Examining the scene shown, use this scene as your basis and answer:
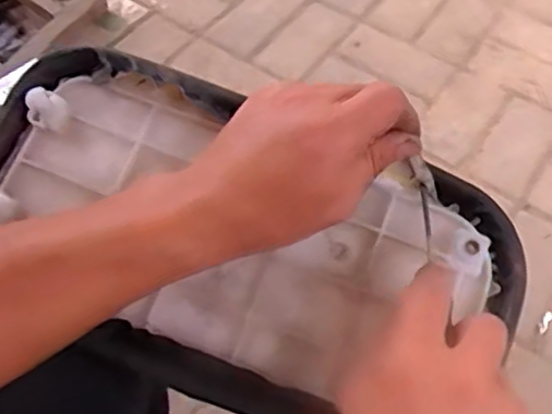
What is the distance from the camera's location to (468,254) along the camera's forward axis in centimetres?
37.1

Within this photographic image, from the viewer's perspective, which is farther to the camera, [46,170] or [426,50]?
[426,50]

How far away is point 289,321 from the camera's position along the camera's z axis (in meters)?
0.379

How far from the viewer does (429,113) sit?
3.454 feet

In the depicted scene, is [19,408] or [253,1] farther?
[253,1]

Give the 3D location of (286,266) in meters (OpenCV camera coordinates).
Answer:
(0.006, 0.033, 0.385)

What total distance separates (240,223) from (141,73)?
117 mm

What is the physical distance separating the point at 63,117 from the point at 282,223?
0.488 ft

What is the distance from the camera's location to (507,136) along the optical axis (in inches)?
40.69

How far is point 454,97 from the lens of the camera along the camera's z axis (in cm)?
106.7

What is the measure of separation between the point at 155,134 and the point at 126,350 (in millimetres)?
120

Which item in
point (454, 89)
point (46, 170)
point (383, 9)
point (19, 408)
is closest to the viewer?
point (19, 408)

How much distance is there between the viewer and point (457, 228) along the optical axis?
1.245 ft

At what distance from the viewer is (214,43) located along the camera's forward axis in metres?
1.197

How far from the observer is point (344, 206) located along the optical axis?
1.133 feet

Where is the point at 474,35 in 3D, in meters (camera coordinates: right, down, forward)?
(0.339, -0.295, 1.139)

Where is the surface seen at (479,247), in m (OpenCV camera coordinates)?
(0.112, 0.023, 0.371)

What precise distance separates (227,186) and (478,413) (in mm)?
153

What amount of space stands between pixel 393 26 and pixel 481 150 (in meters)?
0.286

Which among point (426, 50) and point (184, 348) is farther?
point (426, 50)

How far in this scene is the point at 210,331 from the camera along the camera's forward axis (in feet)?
1.233

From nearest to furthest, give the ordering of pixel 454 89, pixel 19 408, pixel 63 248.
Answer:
pixel 63 248 < pixel 19 408 < pixel 454 89

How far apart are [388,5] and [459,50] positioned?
6.57 inches
